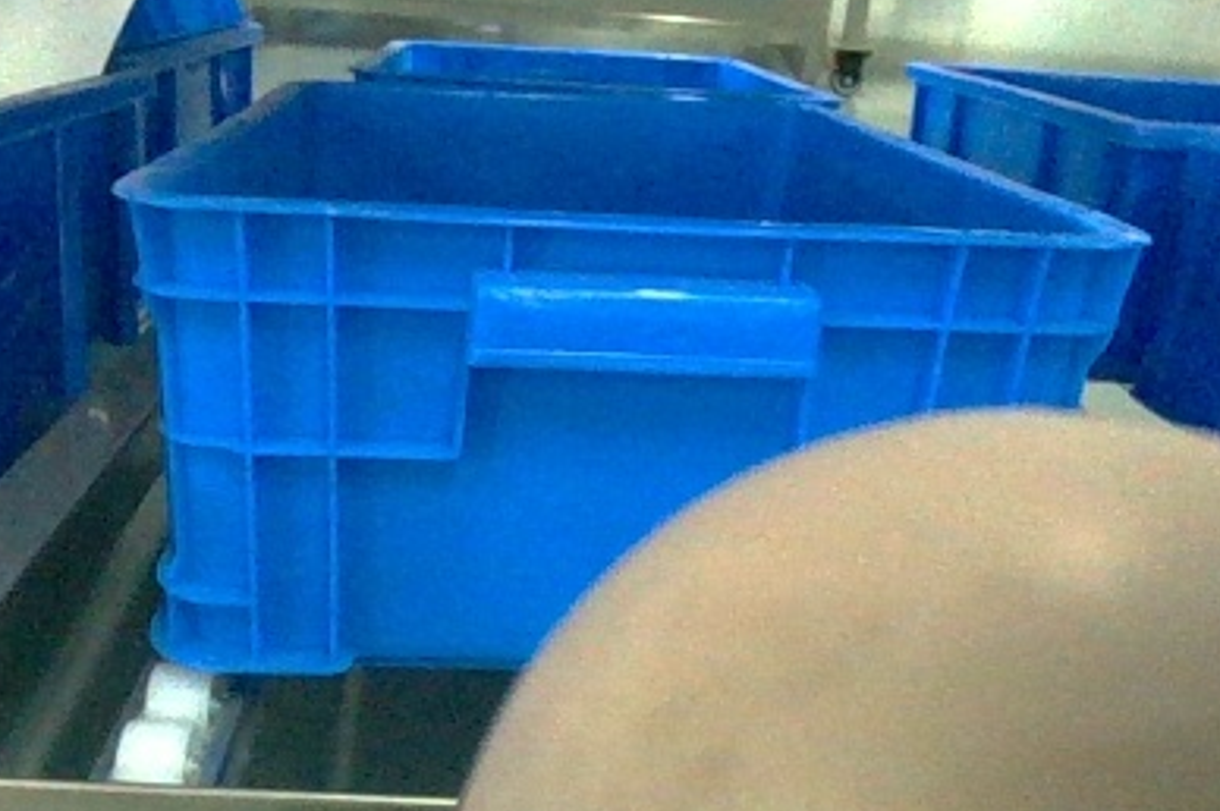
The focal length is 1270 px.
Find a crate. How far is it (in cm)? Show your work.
Position in the image: (451, 375)
Edges: (165, 383), (1098, 350)
Apparent size = sqrt((1098 - 165)^2 + (383 - 350)^2) = 934 px
Physical size: about 29.6 cm
Distance = focal length * physical size / apparent size = 1270 * 29.6 / 934 = 40.2 cm
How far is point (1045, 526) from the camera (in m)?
0.074
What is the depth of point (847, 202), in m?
0.691
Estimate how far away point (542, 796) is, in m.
0.078
